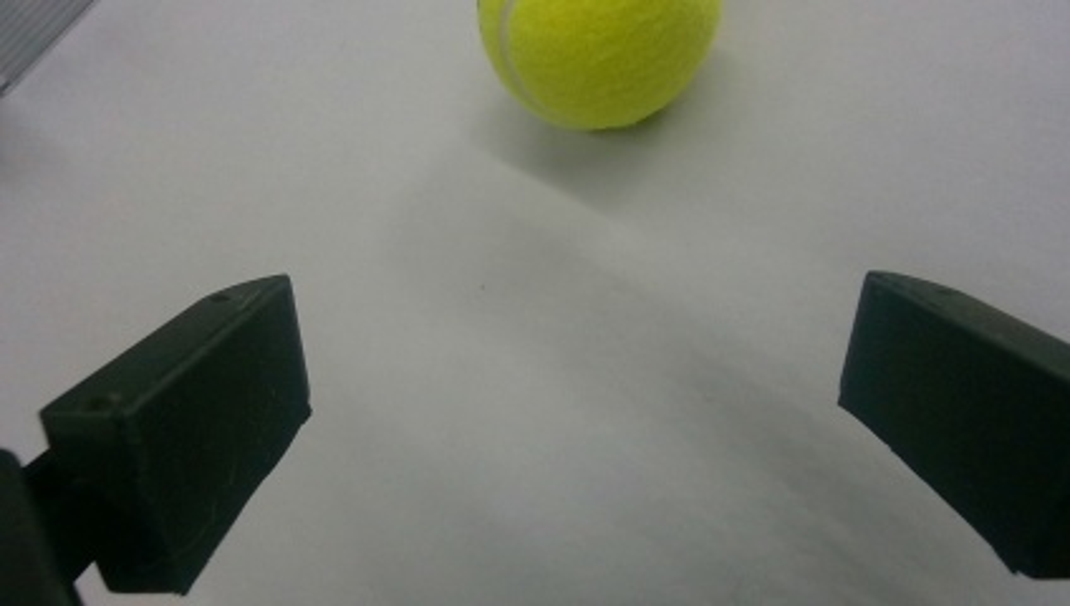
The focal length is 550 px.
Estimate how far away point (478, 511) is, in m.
0.14
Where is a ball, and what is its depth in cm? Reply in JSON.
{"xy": [601, 59], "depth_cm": 13.1}
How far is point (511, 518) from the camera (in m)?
0.14
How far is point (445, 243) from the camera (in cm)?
17.6
